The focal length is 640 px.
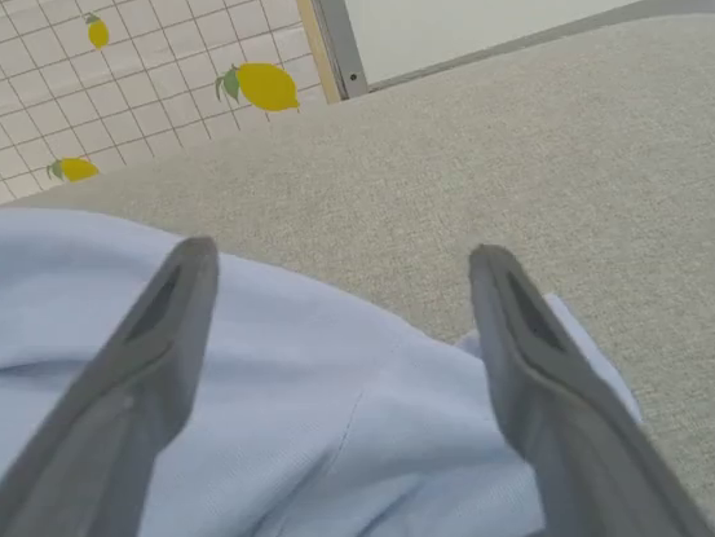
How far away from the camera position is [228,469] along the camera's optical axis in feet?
0.623

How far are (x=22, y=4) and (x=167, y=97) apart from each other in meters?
0.234

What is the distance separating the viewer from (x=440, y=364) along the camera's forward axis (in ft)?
0.732

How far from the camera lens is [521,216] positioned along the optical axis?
1.008ft

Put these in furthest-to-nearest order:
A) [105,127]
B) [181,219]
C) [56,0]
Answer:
[105,127] > [56,0] > [181,219]

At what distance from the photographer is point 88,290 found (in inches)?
11.44

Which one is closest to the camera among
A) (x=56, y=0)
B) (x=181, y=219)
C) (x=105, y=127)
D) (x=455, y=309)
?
(x=455, y=309)

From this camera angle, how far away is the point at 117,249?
0.972ft

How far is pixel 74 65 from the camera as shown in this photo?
2.914ft

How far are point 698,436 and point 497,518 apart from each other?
0.252ft

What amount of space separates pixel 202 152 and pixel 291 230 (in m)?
0.155

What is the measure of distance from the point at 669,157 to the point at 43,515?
1.072 ft

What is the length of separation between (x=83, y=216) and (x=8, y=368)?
7.8cm

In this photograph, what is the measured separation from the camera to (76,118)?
938 mm

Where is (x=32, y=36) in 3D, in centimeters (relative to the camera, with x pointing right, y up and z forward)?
(-46.1, 32.9, 85.4)

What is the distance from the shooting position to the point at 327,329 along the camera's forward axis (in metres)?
0.243

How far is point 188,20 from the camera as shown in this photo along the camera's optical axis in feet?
2.853

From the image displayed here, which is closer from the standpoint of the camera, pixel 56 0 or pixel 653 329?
pixel 653 329

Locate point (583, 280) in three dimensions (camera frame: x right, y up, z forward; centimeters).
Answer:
(9.3, -0.4, 27.1)

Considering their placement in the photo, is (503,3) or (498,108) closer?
(498,108)

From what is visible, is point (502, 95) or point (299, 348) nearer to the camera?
point (299, 348)

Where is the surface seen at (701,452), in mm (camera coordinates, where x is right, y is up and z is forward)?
(108, -57, 213)

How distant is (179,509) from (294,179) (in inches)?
9.25
